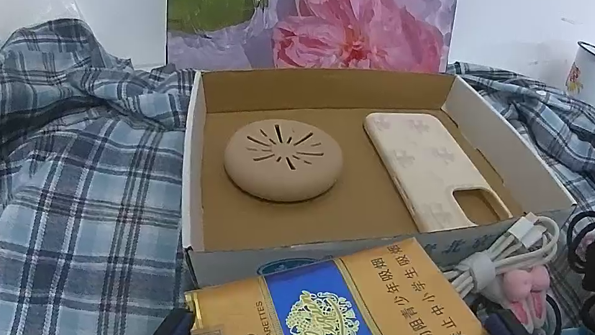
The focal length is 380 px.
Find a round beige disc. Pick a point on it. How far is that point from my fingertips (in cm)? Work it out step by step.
Where the fingertips would meet: pixel (341, 304), depth ~ 13.1 cm
Round beige disc: pixel (278, 161), depth ~ 24.2 cm
Forward = object depth - fingertip depth = 24.2 - 13.1 = 11.1 cm
Right of the fingertips ~ -4.1 cm
Down from the fingertips ~ -6.3 cm
Distance = sqrt(forward**2 + right**2 + down**2) = sqrt(11.1**2 + (-4.1)**2 + (-6.3)**2) = 13.4 cm
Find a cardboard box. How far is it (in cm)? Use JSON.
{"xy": [236, 237], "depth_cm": 21.2}
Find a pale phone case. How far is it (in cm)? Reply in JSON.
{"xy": [426, 164], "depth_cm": 27.1}
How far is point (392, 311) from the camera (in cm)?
11.0
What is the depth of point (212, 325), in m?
0.103
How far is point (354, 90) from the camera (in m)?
0.319
